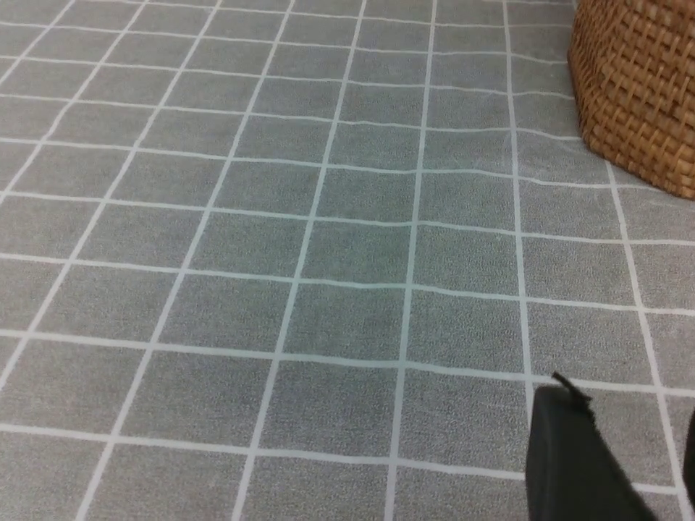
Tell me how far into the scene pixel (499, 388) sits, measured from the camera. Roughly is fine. Close to 9 in.
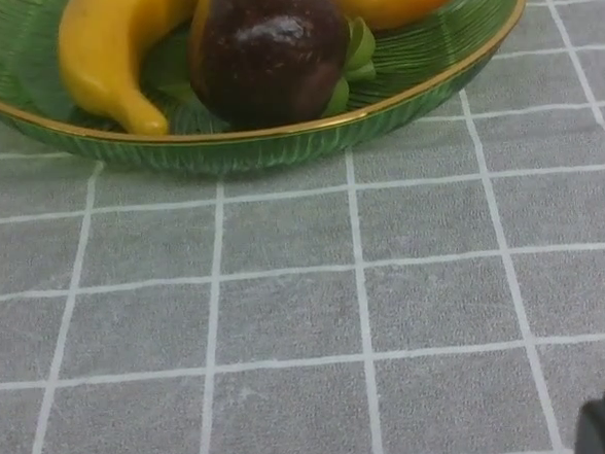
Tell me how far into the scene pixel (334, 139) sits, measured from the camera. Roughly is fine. Close to 13 in.
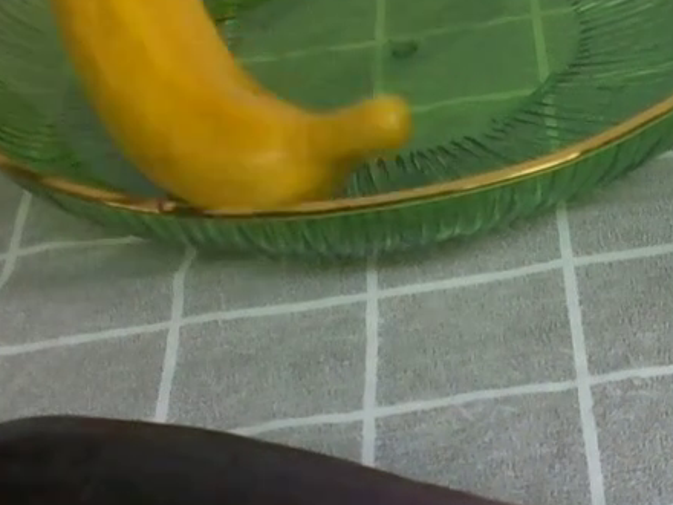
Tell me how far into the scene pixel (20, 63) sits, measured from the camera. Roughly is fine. Close to 16 in.
